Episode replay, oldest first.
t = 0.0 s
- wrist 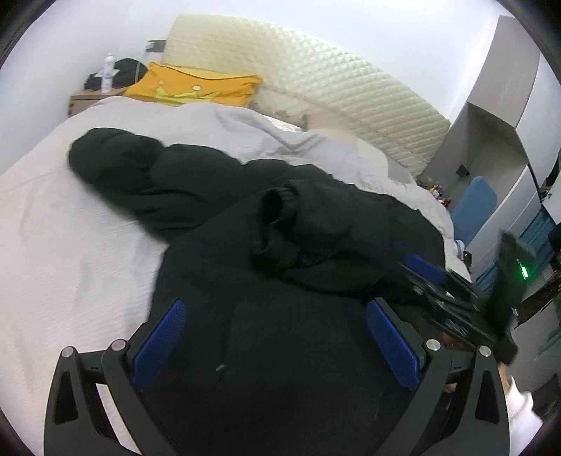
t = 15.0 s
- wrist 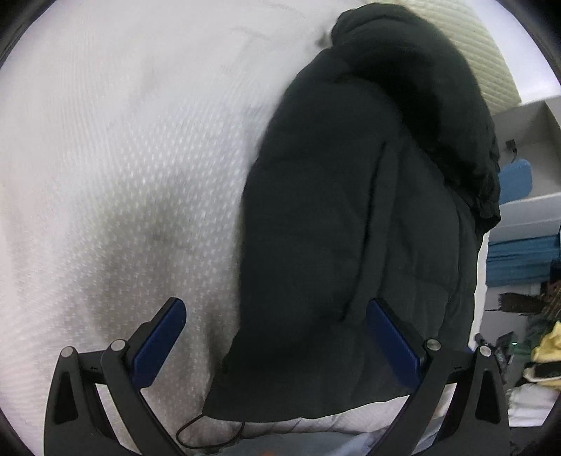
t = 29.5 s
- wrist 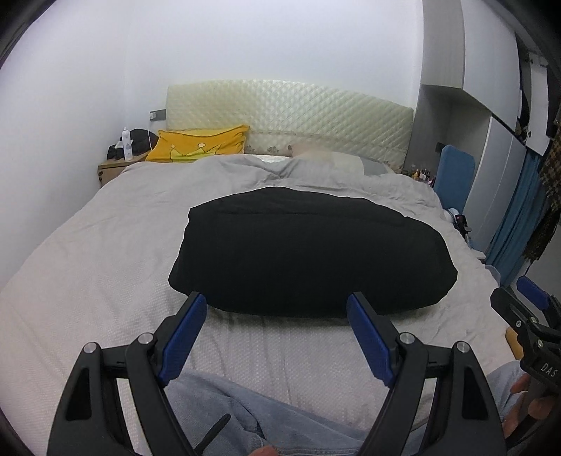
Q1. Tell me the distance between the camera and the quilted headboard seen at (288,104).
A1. 124 centimeters.

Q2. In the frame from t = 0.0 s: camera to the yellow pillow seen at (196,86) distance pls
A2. 80 centimeters.

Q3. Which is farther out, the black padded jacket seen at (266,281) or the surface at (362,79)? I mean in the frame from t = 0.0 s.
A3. The surface at (362,79).

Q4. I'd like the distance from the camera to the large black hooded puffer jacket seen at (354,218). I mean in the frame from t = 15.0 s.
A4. 16 centimeters.

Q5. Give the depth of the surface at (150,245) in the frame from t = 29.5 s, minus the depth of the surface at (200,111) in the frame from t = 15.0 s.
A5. 38 centimeters.

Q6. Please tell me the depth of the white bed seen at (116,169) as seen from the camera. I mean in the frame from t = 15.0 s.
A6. 13 centimeters.

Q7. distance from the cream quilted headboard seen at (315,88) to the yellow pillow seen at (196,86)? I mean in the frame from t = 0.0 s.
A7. 61 centimeters.

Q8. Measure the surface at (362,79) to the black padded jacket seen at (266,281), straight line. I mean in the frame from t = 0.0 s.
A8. 118 centimeters.

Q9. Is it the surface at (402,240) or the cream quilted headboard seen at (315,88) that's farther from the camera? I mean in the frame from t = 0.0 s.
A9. The cream quilted headboard seen at (315,88).

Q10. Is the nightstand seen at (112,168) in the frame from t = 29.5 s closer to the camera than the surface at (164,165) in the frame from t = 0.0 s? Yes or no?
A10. No.

